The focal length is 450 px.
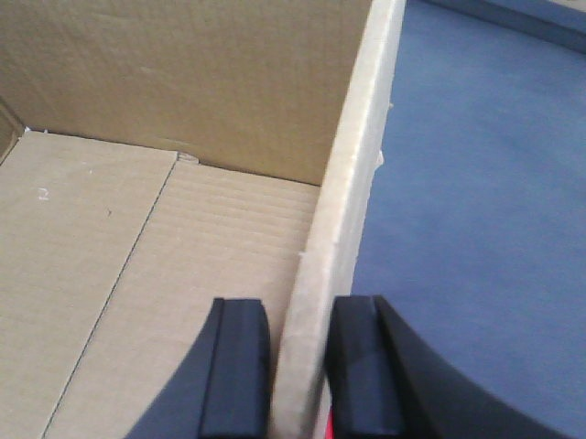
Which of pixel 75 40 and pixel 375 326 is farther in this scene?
pixel 75 40

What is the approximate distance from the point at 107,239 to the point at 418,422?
0.303m

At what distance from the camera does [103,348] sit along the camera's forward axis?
29.5 centimetres

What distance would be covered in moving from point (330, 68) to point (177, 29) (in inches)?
3.57

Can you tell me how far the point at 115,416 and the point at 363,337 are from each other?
241 millimetres

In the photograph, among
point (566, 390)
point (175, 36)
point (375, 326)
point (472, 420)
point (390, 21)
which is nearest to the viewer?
point (472, 420)

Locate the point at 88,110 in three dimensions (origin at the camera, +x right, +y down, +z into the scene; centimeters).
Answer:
(-15.4, -7.1, 34.3)

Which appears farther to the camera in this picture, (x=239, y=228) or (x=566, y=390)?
(x=566, y=390)

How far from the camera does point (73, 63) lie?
0.303 meters

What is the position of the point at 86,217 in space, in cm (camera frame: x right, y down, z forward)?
(-15.5, 1.0, 34.3)

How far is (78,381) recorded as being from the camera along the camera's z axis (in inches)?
11.21

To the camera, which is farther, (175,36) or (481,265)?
(481,265)

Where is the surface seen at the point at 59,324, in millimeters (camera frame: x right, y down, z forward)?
(-153, 79, 300)

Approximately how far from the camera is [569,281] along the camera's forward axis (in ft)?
1.903

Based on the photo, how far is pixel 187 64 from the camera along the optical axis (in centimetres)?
27.7

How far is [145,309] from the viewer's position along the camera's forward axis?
30.2 centimetres

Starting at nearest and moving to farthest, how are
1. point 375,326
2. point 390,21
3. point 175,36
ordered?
point 375,326 → point 390,21 → point 175,36

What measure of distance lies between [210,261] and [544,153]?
616mm

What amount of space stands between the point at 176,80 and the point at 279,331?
18.1cm

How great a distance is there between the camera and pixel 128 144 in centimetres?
37.6

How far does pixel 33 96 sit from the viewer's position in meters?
0.346

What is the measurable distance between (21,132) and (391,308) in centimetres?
40.2

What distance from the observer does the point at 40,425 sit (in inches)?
10.46
